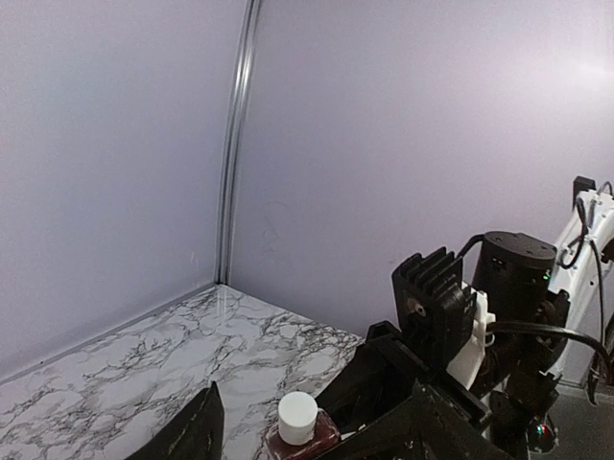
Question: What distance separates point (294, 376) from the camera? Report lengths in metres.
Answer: ~0.55m

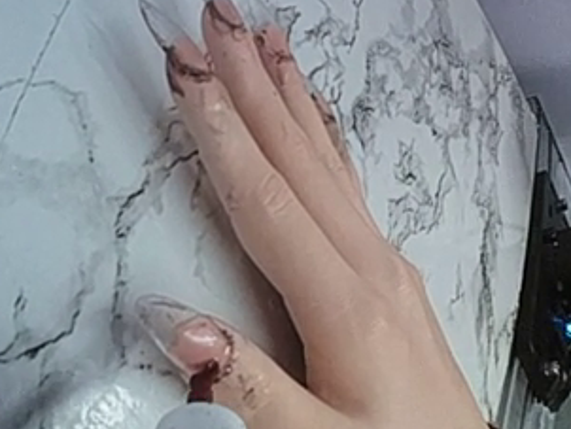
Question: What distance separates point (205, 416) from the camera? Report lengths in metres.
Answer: ~0.10m

